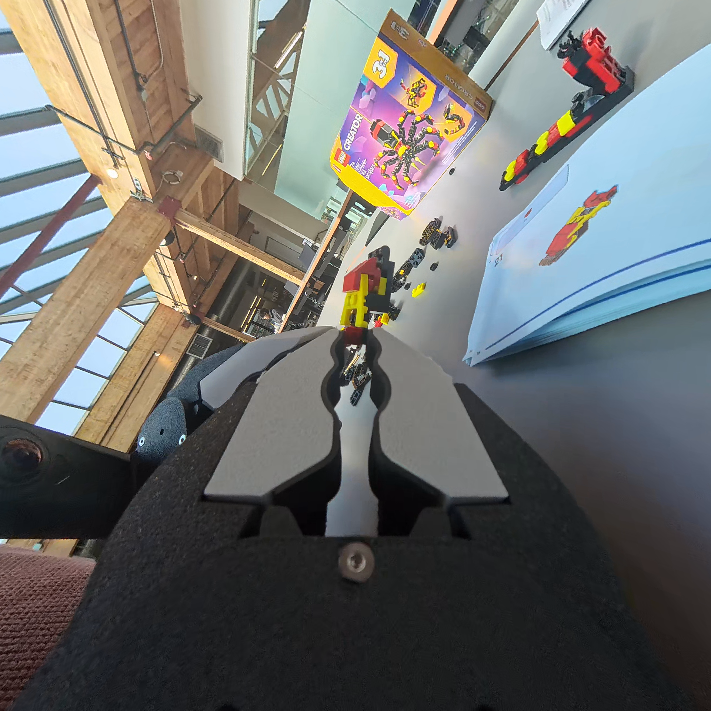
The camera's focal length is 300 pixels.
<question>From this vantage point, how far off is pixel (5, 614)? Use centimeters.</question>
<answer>17.5 cm</answer>
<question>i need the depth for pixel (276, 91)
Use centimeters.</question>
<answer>386.3 cm</answer>
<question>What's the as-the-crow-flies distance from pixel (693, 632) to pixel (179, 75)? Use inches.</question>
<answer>229.5 in</answer>
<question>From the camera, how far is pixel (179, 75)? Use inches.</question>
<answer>153.1 in</answer>
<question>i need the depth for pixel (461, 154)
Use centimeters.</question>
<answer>35.8 cm</answer>
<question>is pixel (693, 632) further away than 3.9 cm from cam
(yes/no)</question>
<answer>yes</answer>
